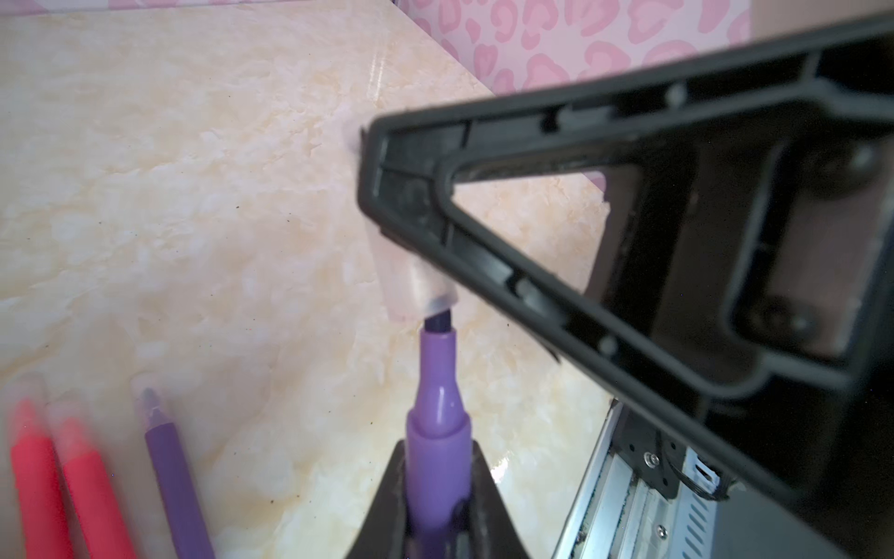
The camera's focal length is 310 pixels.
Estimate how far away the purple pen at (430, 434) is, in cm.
6.2
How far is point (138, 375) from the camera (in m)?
0.219
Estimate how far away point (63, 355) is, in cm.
21.0
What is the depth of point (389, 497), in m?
0.062
